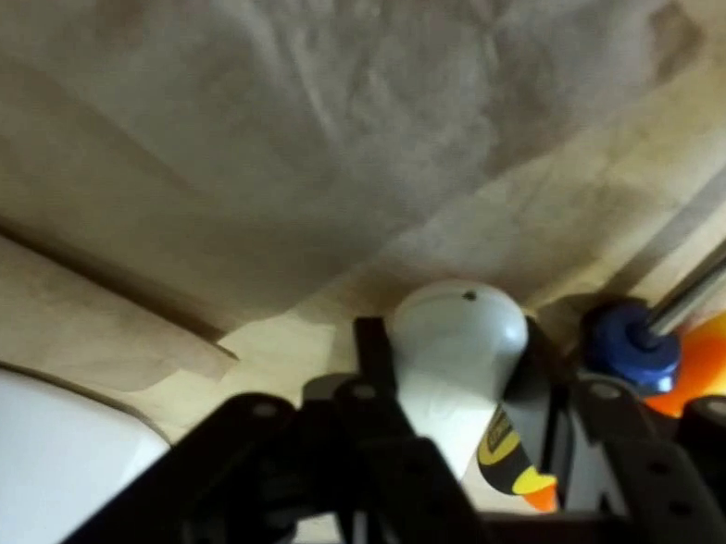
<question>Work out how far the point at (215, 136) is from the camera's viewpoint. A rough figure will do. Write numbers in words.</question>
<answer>Five inches.</answer>
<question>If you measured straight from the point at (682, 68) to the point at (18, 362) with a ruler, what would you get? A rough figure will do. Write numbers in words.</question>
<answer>Eight inches.</answer>
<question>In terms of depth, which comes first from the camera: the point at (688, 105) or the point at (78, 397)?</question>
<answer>The point at (688, 105).</answer>
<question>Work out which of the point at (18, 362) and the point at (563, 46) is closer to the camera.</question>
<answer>The point at (563, 46).</answer>
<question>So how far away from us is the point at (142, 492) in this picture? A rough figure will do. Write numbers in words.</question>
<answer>Four inches.</answer>
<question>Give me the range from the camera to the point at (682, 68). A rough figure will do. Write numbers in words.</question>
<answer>Four inches.</answer>
